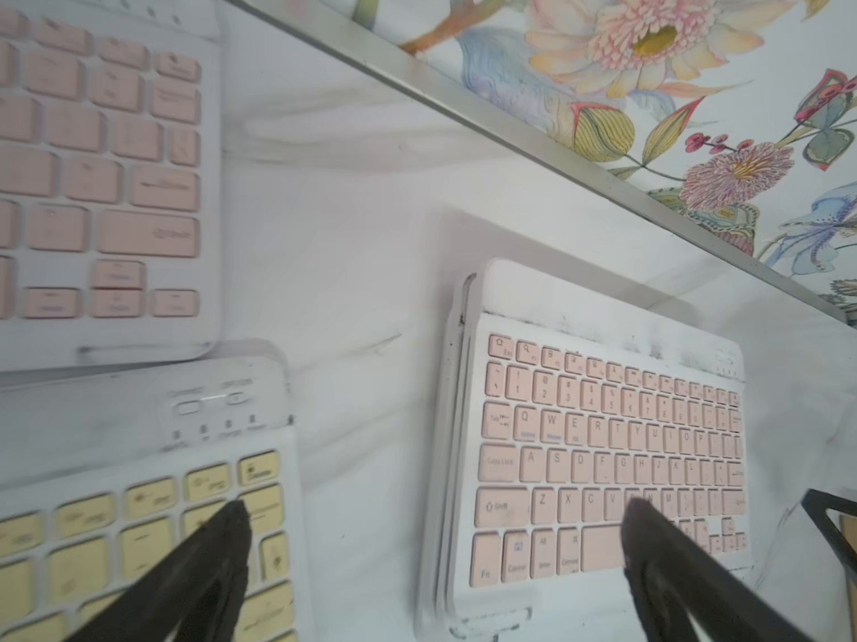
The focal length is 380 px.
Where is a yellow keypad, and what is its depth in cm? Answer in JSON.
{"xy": [81, 561], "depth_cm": 11.7}
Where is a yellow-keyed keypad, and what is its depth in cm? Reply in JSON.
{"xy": [148, 498], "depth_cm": 12.7}
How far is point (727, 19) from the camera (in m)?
0.21
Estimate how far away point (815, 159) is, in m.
0.31
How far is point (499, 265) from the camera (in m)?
0.18
